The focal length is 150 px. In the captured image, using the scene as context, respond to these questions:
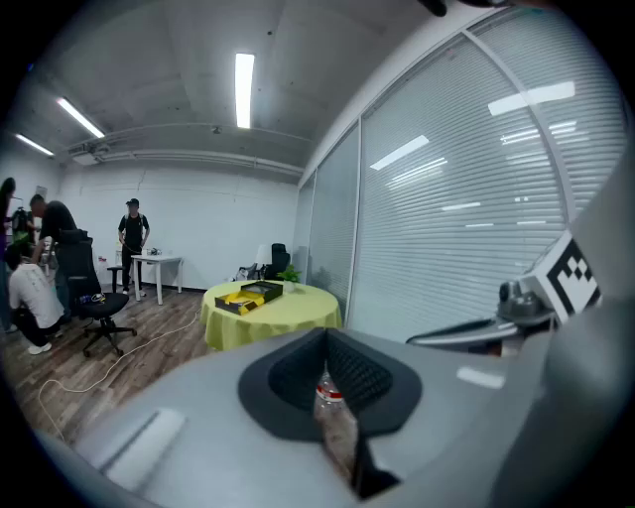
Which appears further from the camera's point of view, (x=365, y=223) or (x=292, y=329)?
(x=365, y=223)

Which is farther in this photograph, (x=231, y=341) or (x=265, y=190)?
(x=265, y=190)

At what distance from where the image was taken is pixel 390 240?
2.613 ft

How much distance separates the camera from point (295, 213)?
10.990ft

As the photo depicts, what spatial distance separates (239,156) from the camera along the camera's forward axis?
7.779 feet

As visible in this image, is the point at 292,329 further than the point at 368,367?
Yes

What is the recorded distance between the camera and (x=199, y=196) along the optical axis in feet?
8.46

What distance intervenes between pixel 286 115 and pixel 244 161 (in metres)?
1.19

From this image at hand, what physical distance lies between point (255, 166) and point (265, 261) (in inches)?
94.13

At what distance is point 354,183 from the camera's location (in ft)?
3.80

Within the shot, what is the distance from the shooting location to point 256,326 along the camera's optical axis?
63.9 centimetres

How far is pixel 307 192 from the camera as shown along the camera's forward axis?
8.305 ft

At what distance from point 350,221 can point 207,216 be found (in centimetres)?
302.5

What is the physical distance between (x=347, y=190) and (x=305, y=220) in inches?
51.30

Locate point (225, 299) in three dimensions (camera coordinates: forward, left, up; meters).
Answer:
(0.796, 0.566, -0.283)

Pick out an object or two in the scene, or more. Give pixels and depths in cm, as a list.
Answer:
- box [248, 297]: 94.1 cm

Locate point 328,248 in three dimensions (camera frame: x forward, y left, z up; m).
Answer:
(1.524, -0.096, 0.039)

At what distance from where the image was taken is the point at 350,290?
1071mm
